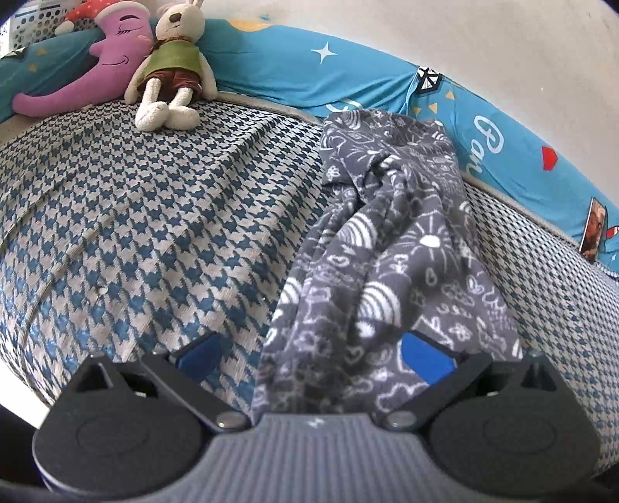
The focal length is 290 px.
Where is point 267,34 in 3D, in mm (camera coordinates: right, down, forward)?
(-94, -442, 417)

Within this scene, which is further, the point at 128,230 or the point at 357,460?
the point at 128,230

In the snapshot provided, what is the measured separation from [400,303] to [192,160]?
0.277 m

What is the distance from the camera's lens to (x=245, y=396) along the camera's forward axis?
149 millimetres

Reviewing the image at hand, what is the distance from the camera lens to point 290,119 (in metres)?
0.445

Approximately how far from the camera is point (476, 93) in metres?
0.466

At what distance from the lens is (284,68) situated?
44.4 cm

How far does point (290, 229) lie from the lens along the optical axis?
25.3 cm

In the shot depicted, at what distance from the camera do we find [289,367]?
0.148 m

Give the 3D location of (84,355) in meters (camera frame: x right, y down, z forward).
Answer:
(-0.147, 0.057, 0.132)

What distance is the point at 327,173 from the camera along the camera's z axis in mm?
299

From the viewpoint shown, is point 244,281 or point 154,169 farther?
point 154,169

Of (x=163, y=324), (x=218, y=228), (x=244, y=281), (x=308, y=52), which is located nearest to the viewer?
(x=163, y=324)

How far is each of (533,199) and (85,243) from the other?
0.734 meters

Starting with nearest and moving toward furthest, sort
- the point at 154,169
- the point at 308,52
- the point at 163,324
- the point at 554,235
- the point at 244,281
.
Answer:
the point at 163,324, the point at 244,281, the point at 154,169, the point at 308,52, the point at 554,235

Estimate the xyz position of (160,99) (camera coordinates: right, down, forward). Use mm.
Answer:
(-244, -261, 350)

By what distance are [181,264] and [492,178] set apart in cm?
56.4

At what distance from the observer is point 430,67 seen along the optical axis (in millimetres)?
459

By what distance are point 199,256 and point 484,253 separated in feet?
1.099

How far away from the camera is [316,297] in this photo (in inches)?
7.17

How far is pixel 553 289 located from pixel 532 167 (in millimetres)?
289

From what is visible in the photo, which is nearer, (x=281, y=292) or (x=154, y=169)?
(x=281, y=292)

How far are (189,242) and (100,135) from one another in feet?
0.880
